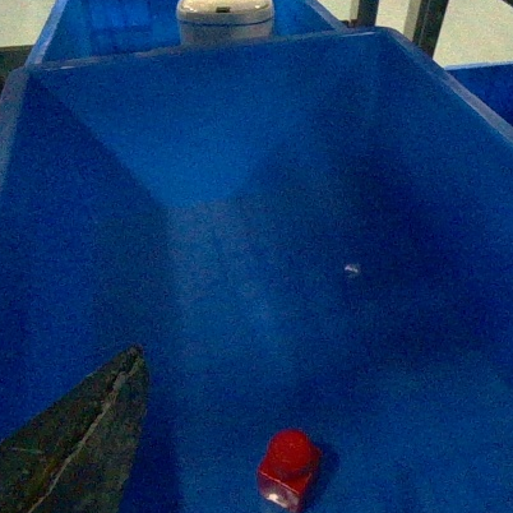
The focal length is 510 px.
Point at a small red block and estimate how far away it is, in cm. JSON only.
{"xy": [290, 472], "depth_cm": 30.0}
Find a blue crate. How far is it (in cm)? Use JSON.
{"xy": [282, 226], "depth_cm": 53.9}
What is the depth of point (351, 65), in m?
0.510
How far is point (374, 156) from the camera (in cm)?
57.1
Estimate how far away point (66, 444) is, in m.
0.071
